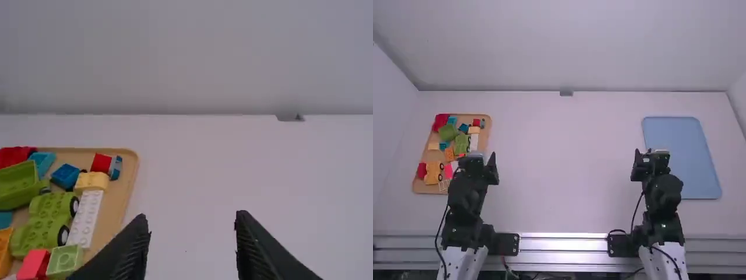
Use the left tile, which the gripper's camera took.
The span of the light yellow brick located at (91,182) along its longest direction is 5.0 centimetres.
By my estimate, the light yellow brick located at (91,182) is 36.6 centimetres from the camera.
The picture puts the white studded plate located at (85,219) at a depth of 32.6 centimetres.
